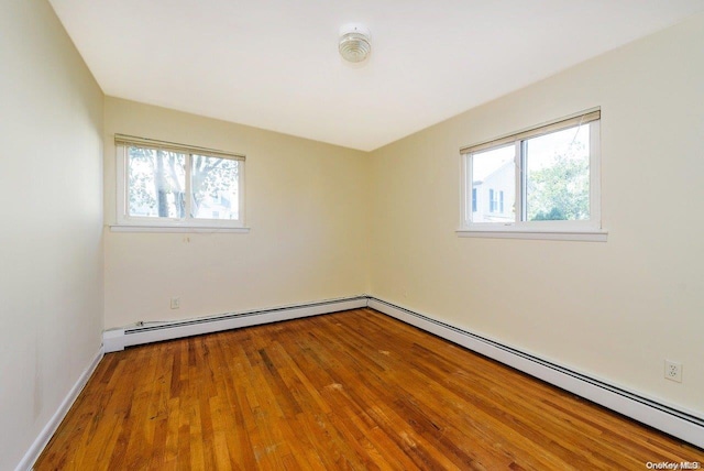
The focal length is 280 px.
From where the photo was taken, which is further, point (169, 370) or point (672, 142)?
point (169, 370)

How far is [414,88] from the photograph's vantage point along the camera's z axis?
2379 millimetres

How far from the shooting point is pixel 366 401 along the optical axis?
186cm

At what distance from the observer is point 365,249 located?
4.30 meters

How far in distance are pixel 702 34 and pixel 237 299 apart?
161 inches

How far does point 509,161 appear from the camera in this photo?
2.53 meters

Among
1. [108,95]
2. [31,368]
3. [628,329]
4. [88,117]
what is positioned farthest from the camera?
[108,95]

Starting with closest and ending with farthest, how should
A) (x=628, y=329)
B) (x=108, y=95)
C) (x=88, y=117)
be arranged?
(x=628, y=329), (x=88, y=117), (x=108, y=95)

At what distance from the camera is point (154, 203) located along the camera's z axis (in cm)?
286

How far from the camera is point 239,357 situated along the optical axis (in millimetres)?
2516

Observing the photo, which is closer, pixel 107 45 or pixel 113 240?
pixel 107 45

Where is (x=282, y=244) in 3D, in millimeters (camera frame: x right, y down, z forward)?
(-893, 120, 3566)

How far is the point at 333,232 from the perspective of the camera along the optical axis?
3.99m

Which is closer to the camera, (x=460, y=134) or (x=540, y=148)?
(x=540, y=148)

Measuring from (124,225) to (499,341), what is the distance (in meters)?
3.63

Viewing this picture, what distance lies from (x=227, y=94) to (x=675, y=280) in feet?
11.4

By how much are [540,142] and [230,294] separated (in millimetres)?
3408

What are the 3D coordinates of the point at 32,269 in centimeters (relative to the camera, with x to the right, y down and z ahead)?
(-159, 17, 139)

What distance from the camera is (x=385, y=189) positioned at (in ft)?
12.9

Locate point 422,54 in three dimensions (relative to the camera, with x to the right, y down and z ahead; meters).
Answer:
(0.49, -1.26, 1.94)

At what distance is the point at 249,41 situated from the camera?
184 centimetres

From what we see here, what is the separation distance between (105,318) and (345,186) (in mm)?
3053

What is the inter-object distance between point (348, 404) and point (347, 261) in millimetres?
2394
